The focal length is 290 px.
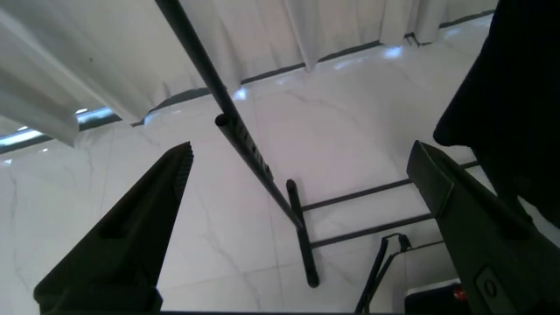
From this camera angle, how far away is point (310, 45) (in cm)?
129.2

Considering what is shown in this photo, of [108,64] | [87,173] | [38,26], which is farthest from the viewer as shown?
[87,173]

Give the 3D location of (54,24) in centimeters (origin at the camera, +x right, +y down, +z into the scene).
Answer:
(-80.9, -48.4, 102.5)

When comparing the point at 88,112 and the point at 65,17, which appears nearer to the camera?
the point at 65,17

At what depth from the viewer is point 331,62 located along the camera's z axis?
4.582 feet

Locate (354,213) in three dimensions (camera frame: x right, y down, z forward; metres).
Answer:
(0.285, 0.206, 1.058)

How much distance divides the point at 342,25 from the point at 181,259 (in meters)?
1.209

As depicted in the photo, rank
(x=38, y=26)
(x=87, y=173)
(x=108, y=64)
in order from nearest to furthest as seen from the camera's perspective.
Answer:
(x=38, y=26) < (x=108, y=64) < (x=87, y=173)

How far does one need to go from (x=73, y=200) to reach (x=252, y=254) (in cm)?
94.9

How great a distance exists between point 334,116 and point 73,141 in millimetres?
1377

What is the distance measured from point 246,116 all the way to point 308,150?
0.351 meters

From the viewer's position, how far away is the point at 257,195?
1176mm

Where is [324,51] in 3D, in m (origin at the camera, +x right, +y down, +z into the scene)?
(0.222, -0.513, 1.364)

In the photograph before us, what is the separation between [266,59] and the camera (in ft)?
4.477

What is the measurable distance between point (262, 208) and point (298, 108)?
496 millimetres

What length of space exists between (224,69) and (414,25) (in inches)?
34.83

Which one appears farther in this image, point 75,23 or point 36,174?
point 36,174

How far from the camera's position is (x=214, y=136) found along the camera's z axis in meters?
1.353

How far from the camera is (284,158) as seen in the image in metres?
1.224

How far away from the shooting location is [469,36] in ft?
4.229

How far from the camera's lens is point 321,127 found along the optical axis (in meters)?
1.253

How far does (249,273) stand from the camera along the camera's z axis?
1.042 m

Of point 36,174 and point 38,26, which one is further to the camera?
point 36,174
